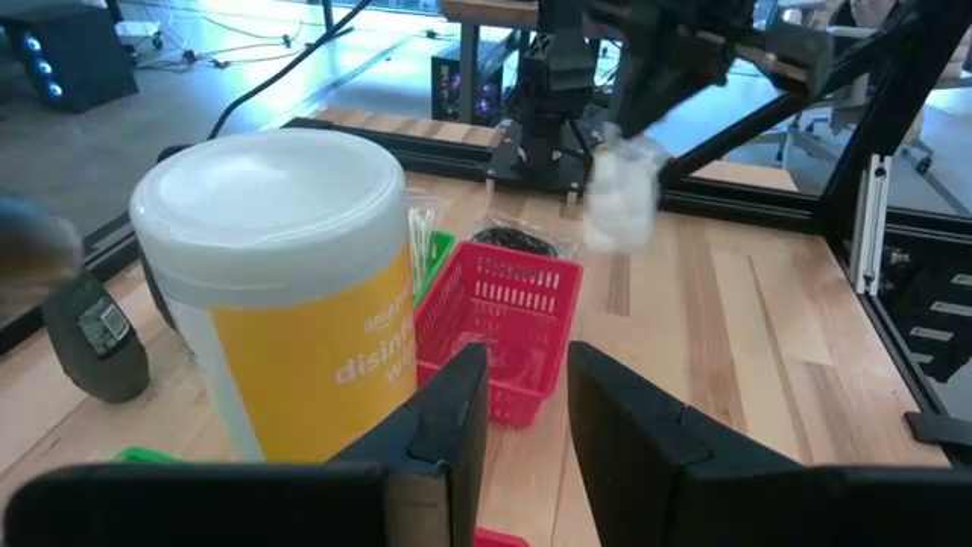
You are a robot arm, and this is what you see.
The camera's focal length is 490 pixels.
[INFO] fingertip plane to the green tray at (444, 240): 34.3 centimeters
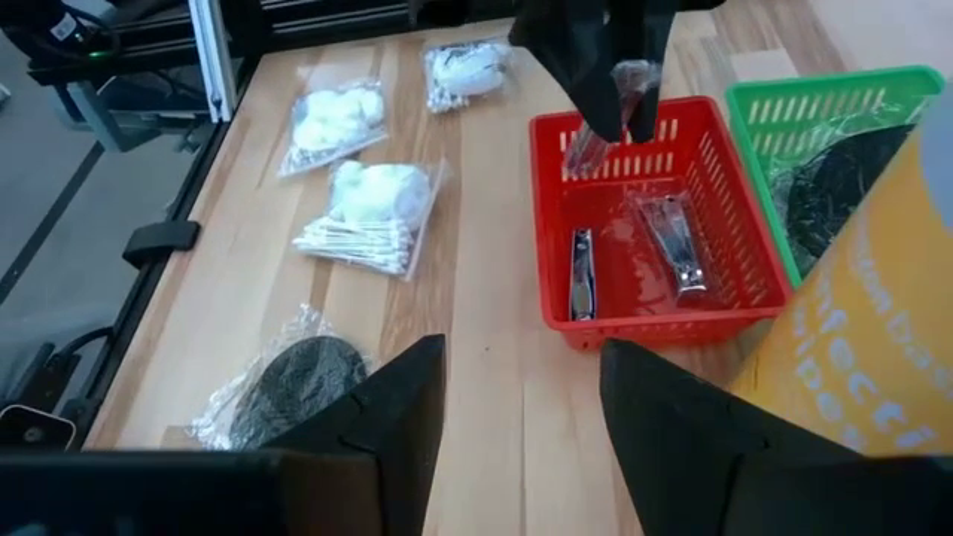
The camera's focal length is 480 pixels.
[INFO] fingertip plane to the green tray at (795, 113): 22.2 centimeters
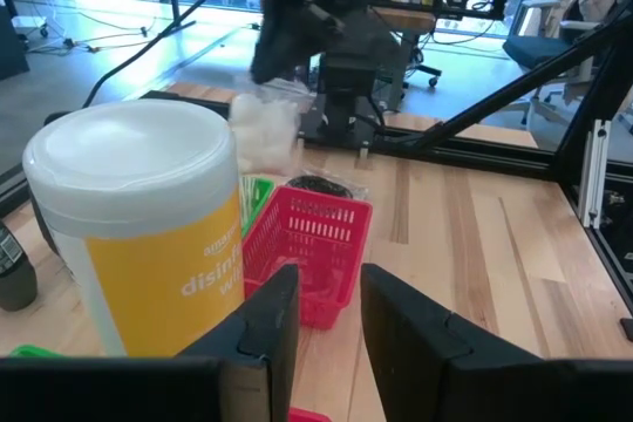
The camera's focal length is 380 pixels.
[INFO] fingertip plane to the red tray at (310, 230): 33.5 centimeters
